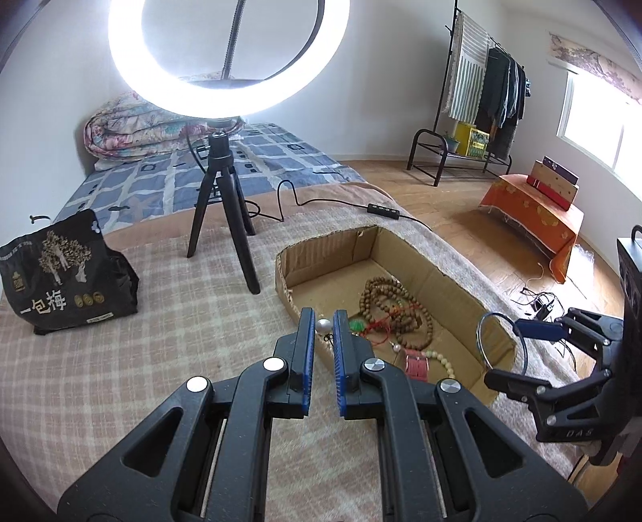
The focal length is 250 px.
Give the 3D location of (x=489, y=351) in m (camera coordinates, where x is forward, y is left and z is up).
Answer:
(0.229, -0.201, -0.118)

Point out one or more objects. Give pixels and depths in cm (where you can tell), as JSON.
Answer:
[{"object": "black snack bag", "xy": [68, 273]}, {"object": "pearl earring", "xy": [323, 326], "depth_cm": 12.0}, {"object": "black tripod", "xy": [232, 206], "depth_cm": 28.4}]

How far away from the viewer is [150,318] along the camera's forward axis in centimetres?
25.3

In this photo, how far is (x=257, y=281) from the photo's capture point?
324 millimetres

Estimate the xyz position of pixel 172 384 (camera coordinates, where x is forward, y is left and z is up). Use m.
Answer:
(0.197, 0.155, -0.136)

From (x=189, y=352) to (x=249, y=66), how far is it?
5.096 feet

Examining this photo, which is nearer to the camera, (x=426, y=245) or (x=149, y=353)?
(x=149, y=353)

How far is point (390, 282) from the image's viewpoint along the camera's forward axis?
334 millimetres

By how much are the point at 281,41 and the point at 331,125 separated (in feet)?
2.393

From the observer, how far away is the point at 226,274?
335 mm

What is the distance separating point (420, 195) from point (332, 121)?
820 mm

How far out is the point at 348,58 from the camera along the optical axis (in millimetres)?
1327

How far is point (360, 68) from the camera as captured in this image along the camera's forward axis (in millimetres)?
1401

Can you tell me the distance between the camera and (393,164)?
197.3cm

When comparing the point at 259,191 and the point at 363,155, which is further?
the point at 363,155

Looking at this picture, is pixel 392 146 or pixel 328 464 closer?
pixel 328 464

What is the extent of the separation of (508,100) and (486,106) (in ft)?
0.792

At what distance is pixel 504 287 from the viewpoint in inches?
34.30
